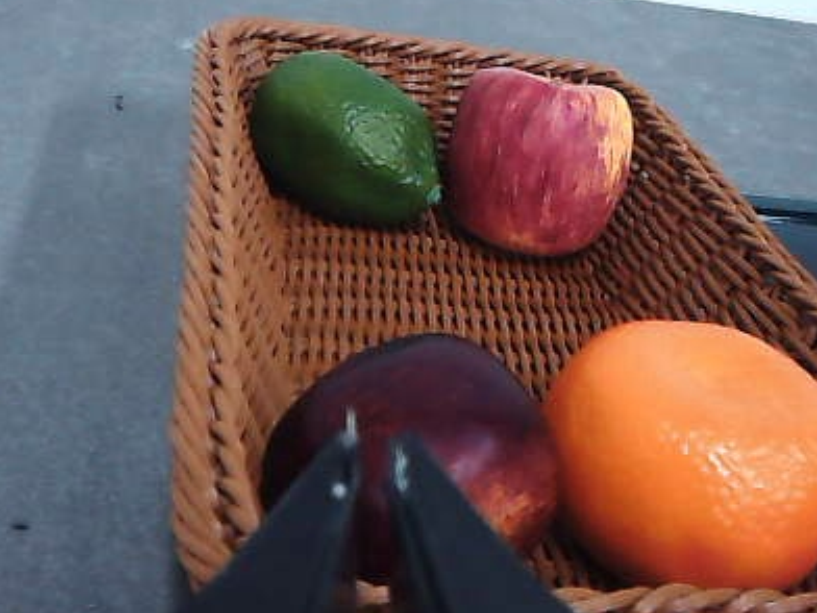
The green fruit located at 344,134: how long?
8.3 centimetres.
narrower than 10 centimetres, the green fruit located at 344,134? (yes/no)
Yes.
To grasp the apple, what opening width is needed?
6.8 centimetres.
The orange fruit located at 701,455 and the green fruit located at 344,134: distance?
17.9 centimetres.
